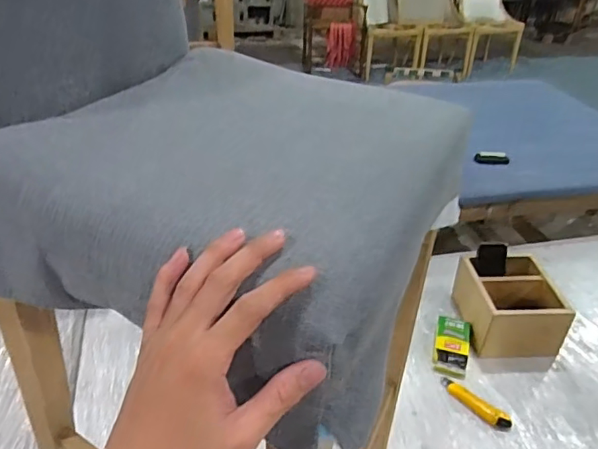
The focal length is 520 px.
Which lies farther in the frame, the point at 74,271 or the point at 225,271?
the point at 74,271

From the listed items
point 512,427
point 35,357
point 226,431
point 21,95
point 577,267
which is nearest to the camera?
point 226,431

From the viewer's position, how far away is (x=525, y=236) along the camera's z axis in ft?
8.37

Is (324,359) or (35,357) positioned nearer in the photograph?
(324,359)

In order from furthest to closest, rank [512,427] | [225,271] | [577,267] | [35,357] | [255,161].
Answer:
[577,267] → [512,427] → [35,357] → [255,161] → [225,271]

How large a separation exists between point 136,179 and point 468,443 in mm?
920

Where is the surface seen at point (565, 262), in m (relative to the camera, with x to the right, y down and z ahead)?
(0.767, 0.110, 1.504)

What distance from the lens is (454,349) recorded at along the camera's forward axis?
1.21 meters

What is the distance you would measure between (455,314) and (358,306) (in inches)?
43.81

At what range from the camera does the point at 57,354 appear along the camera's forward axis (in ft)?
2.12

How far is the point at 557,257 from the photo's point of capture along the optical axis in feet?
5.01

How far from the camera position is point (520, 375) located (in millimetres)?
1186

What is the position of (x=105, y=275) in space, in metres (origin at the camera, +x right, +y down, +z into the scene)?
(-0.139, 0.037, 0.376)

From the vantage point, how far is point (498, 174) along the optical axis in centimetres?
176.1

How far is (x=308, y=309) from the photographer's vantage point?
1.052 ft

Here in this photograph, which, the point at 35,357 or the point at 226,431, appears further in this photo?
the point at 35,357

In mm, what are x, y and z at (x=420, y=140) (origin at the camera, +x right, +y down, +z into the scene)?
(114, -79, 492)

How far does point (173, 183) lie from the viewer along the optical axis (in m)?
0.40

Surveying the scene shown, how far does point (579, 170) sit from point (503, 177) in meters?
0.23

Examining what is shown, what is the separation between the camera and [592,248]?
5.230 feet

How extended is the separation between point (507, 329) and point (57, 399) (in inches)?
36.85

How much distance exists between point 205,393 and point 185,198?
0.15 metres

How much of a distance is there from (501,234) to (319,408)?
248.7 centimetres
